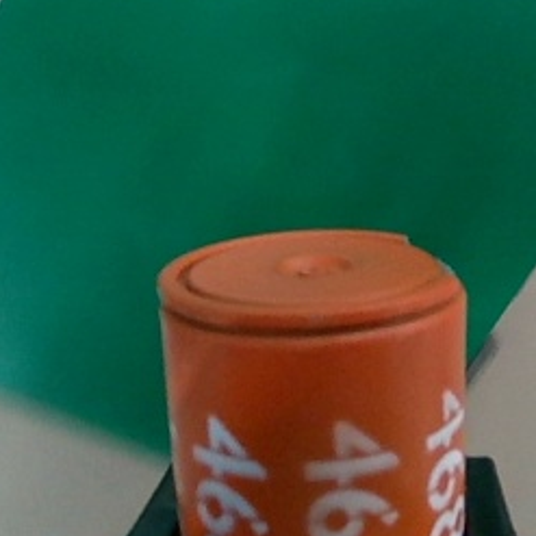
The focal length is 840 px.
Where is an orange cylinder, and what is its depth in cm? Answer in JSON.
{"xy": [315, 343], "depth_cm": 10.9}
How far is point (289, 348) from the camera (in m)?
0.108
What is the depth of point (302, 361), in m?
0.108
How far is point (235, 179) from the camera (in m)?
0.207
